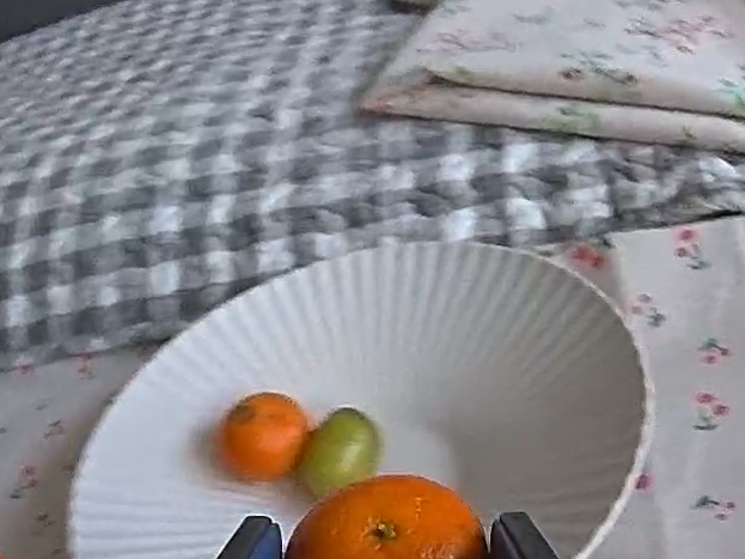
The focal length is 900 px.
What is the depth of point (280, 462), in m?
0.332
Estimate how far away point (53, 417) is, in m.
0.430
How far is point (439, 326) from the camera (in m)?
0.369
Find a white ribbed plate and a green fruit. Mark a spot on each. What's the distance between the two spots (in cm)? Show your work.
White ribbed plate: at (502, 381), depth ≈ 34.0 cm
Green fruit: at (342, 451), depth ≈ 32.5 cm
Gap in the image plane ≈ 6.5 cm
Depth gap = 34.0 − 32.5 = 1.5 cm
Total distance = √(gap in the image plane² + depth gap²) = √(6.5² + 1.5²) = 6.7 cm
